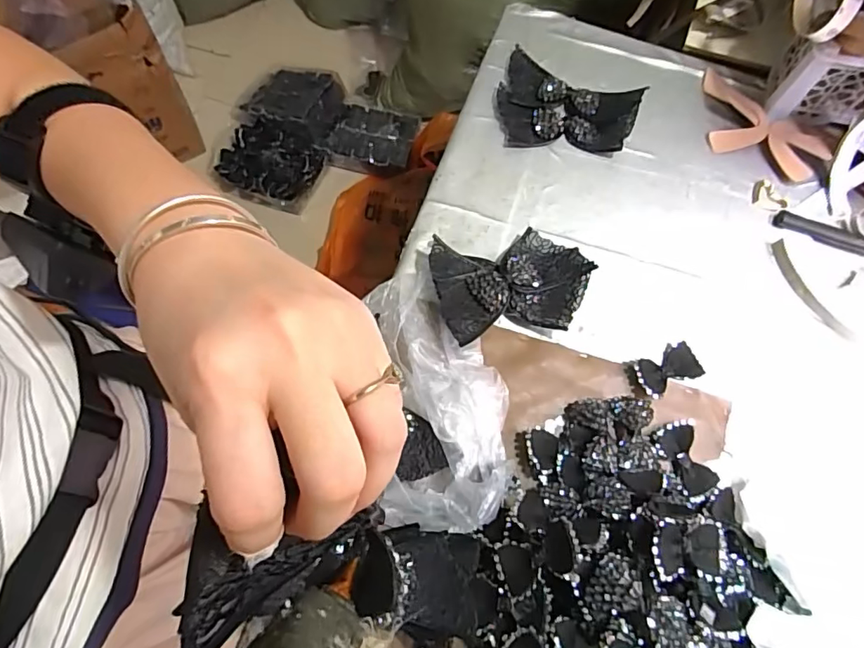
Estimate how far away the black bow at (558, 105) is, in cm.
76.6
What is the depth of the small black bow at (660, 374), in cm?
65.1
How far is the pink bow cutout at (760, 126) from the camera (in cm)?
76.3
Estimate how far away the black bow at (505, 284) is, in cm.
66.7
